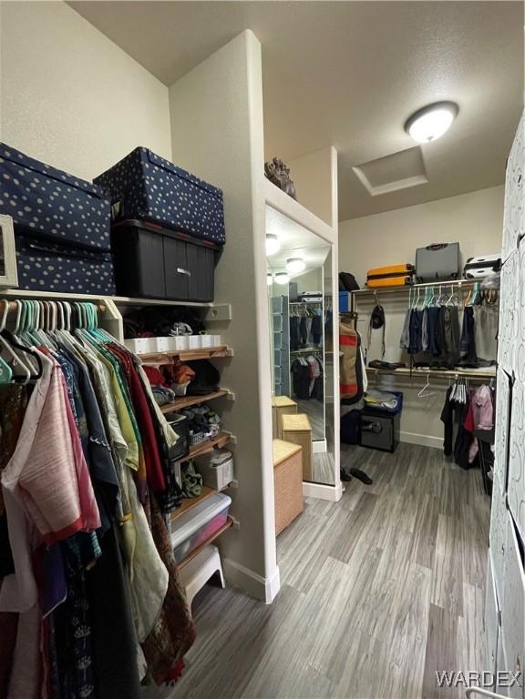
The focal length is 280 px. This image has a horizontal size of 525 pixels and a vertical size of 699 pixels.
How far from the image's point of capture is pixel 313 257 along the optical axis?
236cm

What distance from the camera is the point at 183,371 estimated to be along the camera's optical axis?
1.29m

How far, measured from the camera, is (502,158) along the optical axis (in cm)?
238

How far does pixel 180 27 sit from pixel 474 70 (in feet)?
5.08

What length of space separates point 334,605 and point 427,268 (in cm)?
305

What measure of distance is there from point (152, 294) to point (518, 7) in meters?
2.05

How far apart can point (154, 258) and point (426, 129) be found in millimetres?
2022

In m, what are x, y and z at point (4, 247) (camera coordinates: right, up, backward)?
(-0.69, 0.27, -0.75)

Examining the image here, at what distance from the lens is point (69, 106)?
1.20 metres

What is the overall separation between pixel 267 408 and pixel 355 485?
5.34 ft

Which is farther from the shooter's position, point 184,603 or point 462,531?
point 462,531

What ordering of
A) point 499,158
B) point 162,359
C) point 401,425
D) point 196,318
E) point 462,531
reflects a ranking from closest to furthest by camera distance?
point 162,359, point 196,318, point 462,531, point 499,158, point 401,425

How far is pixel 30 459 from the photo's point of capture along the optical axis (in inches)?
27.0

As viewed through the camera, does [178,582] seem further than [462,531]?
No

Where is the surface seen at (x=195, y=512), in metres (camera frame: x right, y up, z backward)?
(-0.34, -0.82, -1.40)

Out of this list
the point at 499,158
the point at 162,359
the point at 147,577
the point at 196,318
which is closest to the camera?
the point at 147,577

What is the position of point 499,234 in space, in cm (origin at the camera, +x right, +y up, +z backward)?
(243, 118, -287)

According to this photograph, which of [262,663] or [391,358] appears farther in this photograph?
[391,358]

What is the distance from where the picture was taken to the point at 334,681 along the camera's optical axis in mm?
1122

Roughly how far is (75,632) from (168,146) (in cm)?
214

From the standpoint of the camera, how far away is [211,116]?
142cm

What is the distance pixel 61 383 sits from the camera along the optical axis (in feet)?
2.45

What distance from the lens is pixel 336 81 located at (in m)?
1.56
